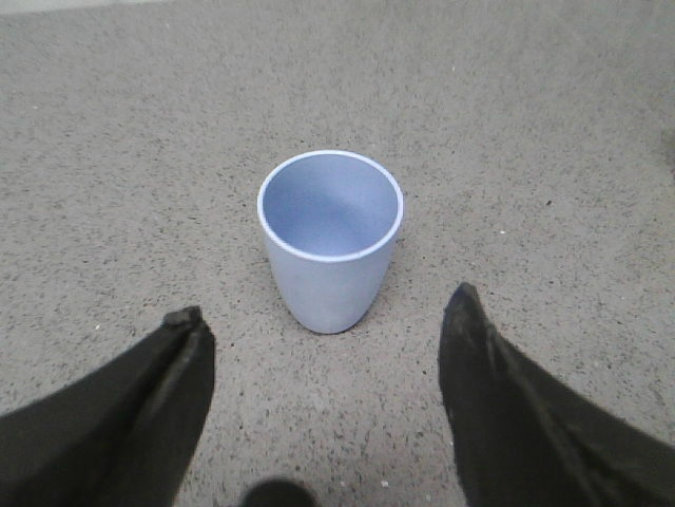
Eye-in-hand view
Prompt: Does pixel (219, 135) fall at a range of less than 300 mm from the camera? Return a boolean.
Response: false

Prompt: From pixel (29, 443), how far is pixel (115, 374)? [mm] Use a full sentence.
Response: Pixel (29, 443) and pixel (115, 374) are 18 mm apart.

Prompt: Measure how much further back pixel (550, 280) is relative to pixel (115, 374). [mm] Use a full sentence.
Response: The distance from the camera to pixel (550, 280) exceeds that to pixel (115, 374) by 294 mm.

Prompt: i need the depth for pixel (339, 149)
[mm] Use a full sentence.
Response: The depth at pixel (339, 149) is 457 mm.

